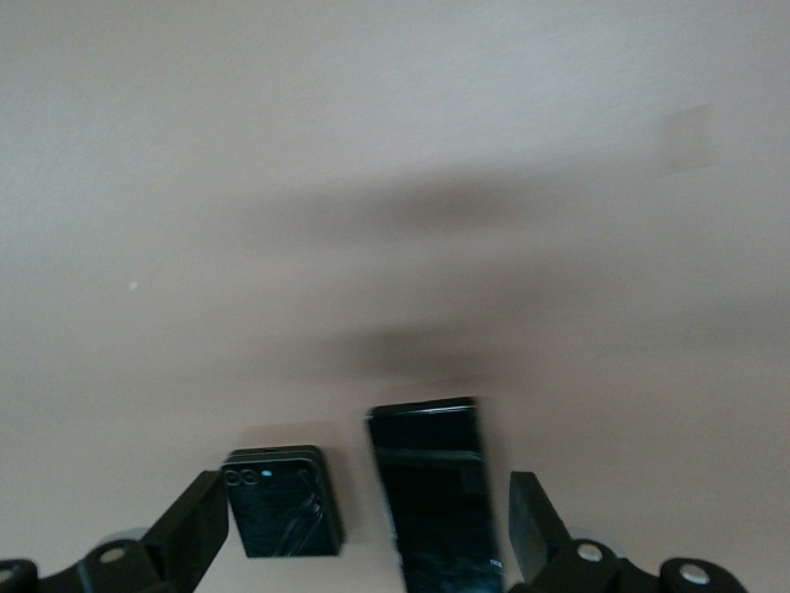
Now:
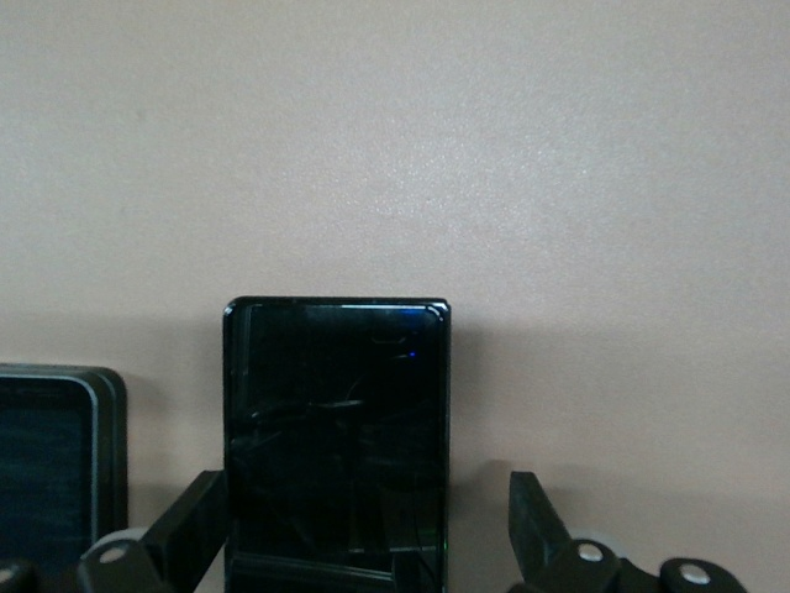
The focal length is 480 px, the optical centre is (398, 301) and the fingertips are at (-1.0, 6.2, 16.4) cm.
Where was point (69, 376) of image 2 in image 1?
[300, 457]
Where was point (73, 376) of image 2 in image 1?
[301, 457]
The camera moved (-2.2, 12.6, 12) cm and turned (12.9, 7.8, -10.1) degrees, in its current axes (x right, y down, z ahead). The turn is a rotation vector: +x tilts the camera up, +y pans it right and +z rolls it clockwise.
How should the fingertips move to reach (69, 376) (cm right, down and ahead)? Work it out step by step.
In image 1: (300, 457)
Lens distortion: small
Corrected for the turn = (300, 457) rotated by (-12.9, -7.8, 10.1) degrees = (174, 568)
Parallax in y = 568 - 376 = 192 px
Pixels from centre = 568 - 301 = 267 px
Depth = (focal length * move down - pixels from centre * move ahead) / parallax = (480 * 12.6 - 267 * 12) / 192 = (6048 - 3204) / 192 = 2844 / 192 = 14.8 cm
Right of the camera: about -10.3 cm
Down from the camera: about 2.3 cm
From the fingertips = (right, down, depth) - fingertips = (-10.3, 2.3, 14.8) - (-1.0, 6.2, 16.4) = (-9.3, -3.9, -1.6) cm
Is that point where the fingertips would close? no
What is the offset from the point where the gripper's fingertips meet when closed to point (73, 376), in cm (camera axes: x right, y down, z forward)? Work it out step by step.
In image 1: (301, 457)
Lens distortion: small
Corrected for the turn = (301, 457) rotated by (-12.9, -7.8, 10.1) degrees = (175, 569)
Parallax in y = 569 - 376 = 193 px
Pixels from centre = 569 - 301 = 268 px
Depth = (focal length * move down - pixels from centre * move ahead) / parallax = (480 * 12.6 - 268 * 12) / 193 = (6048 - 3216) / 193 = 2832 / 193 = 14.7 cm
Right of the camera = (x - centre x) * depth / focal length = (73 - 398) * 14.7 / 480 = -10.0 cm
Down from the camera = (y - centre y) * depth / focal length = (376 - 301) * 14.7 / 480 = 2.3 cm
From the fingertips = (right, down, depth) - fingertips = (-10.0, 2.3, 14.7) - (-1.0, 6.2, 16.4) = (-9.0, -3.9, -1.7) cm
Is that point where the fingertips would close? no
